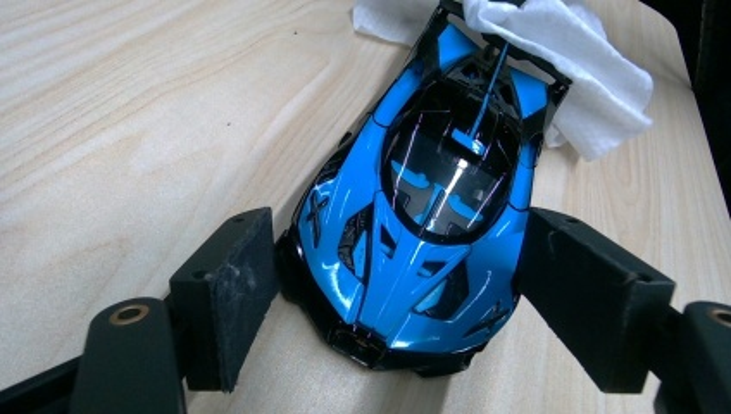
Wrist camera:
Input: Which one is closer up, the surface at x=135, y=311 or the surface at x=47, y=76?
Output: That's the surface at x=135, y=311.
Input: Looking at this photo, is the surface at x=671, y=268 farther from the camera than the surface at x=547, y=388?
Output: yes
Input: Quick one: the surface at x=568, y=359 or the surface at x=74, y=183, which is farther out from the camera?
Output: The surface at x=568, y=359 sits farther back.
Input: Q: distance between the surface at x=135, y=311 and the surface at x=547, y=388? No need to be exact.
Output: About 12 cm, straight-line.
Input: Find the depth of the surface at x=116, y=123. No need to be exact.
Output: I'd estimate 12 cm.
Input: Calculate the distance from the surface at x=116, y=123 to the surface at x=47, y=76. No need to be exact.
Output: I'd say 3 cm.
